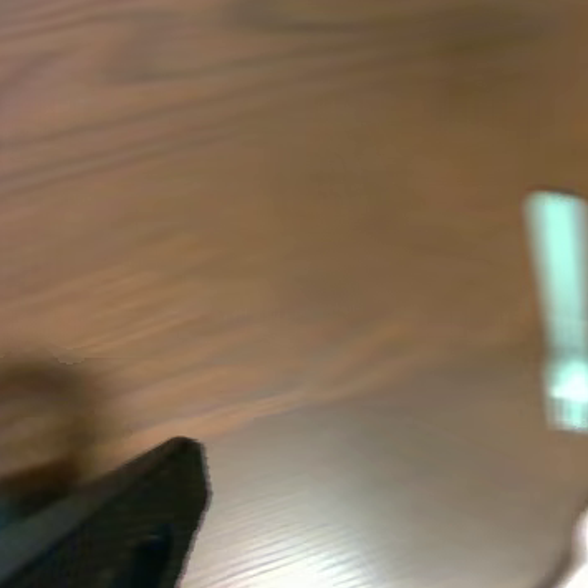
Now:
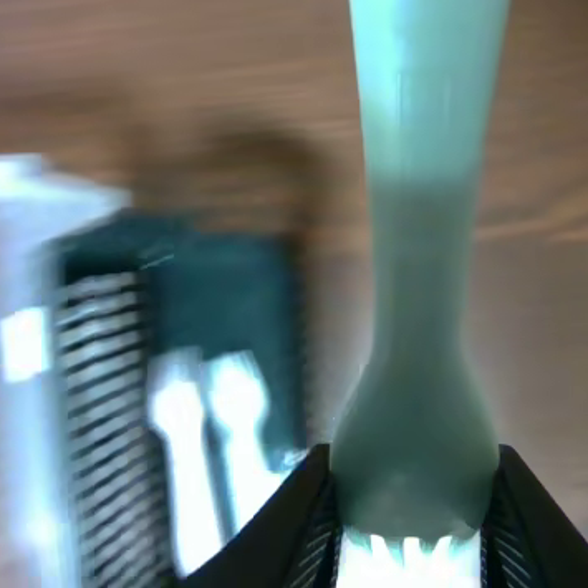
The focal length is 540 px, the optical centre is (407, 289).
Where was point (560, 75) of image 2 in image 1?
[288, 252]
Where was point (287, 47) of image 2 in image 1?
[28, 281]
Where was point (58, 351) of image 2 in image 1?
out of view
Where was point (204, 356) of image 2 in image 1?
out of view
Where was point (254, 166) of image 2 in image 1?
[14, 401]
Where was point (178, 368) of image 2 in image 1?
out of view
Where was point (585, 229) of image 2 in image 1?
[346, 384]
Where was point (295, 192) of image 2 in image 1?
[61, 417]
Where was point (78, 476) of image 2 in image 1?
out of view
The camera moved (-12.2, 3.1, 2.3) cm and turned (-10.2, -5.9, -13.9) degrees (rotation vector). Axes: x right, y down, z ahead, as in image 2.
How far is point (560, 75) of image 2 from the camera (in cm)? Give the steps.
In image 1: (288, 252)
Lens distortion: small
Without the rotation = (288, 252) rotated by (10.2, 5.9, 13.9) degrees = (366, 134)
Shift in x = 366 - 560 = -194 px
Pixels from centre = 366 - 407 = -41 px
Depth = (focal length · move right - pixels from centre · move ahead) / shift = (540 · (-12.2) - (-41) · 2.3) / (-194) = (-6588 - (-94.3)) / (-194) = -6493.7 / (-194) = 33.5 cm
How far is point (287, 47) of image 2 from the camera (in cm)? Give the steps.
In image 1: (28, 281)
Lens distortion: small
Without the rotation = (28, 281) rotated by (10.2, 5.9, 13.9) degrees = (118, 106)
Shift in x = 118 - 287 = -169 px
Pixels from centre = 118 - 407 = -289 px
Depth = (focal length · move right - pixels from centre · move ahead) / shift = (540 · (-12.2) - (-289) · 2.3) / (-169) = (-6588 - (-664.7)) / (-169) = -5923.3 / (-169) = 35.0 cm
